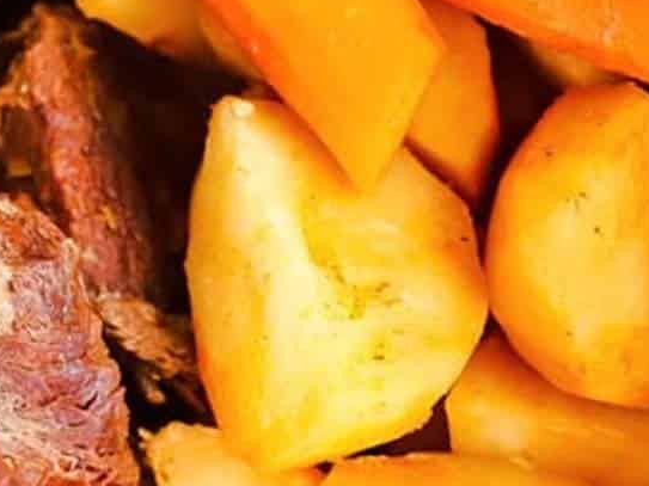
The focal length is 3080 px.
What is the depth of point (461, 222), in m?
0.51
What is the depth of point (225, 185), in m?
0.50
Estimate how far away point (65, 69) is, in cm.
51.1
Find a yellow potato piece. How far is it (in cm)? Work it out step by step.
Position in the image: (320, 290)
Opposite edges: (261, 100), (372, 444)
Span in the image = sqrt((372 - 261)**2 + (444 - 100)**2) = 361 px
Actual span ~ 5.8 cm
Distance from the camera = focal length * actual span / span in the image = 3080 * 5.8 / 361 = 49.5 cm
